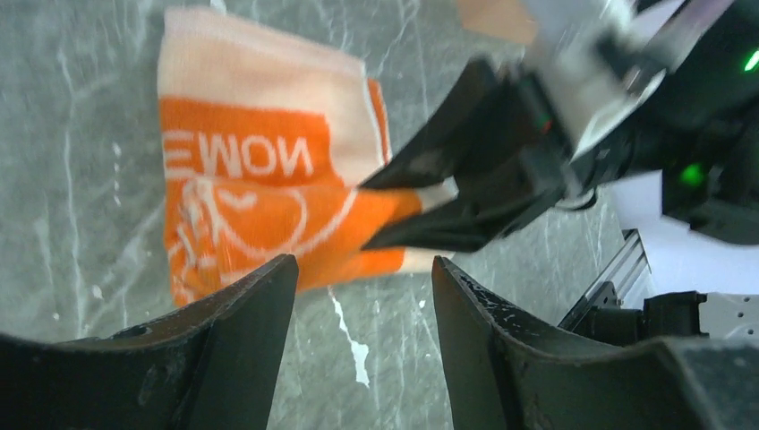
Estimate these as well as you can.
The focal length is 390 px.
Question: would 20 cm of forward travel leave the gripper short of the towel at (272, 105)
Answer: no

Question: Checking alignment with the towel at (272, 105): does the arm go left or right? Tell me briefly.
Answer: With the gripper as reference, the towel at (272, 105) sits to the left.

